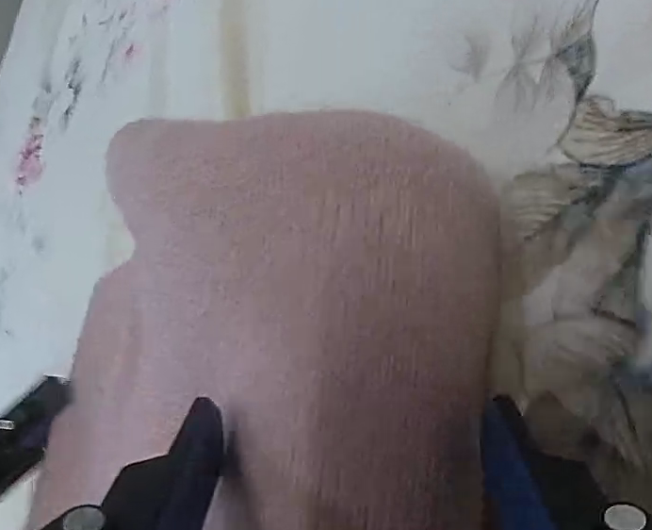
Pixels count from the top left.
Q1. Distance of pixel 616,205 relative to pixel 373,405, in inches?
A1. I'd say 2.9 in.

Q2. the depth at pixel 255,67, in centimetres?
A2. Looks like 28.5 cm.

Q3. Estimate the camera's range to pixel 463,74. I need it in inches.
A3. About 6.7 in from the camera.

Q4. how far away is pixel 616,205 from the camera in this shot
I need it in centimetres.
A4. It's roughly 12.4 cm from the lens.

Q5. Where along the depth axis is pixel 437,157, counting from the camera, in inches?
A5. Maybe 5.1 in.

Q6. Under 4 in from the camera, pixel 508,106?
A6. no

